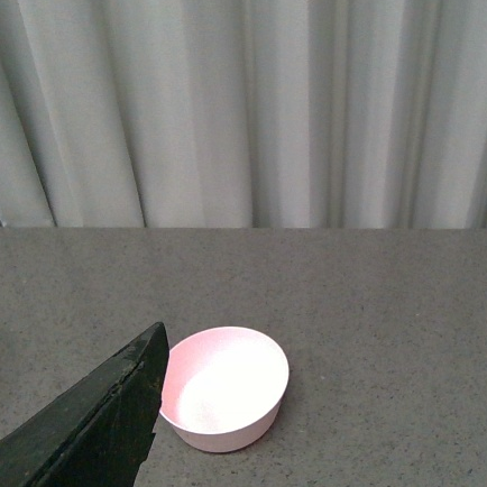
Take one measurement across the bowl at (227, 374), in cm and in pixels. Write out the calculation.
True size ≈ 12.2 cm
Edge pixels: (211, 451), (237, 327)
Size in pixels = √((237 − 211)² + (451 − 327)²) = 127 px
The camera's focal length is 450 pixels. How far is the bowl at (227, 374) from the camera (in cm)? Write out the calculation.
Distance = focal length × true size / size in pixels = 450 × 12.2 / 127 = 43.2 cm
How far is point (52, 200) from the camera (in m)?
0.708
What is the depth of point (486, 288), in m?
0.585
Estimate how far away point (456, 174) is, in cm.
69.6
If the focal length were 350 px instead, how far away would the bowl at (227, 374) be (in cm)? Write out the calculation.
Distance = focal length × true size / size in pixels = 350 × 12.2 / 127 = 33.6 cm
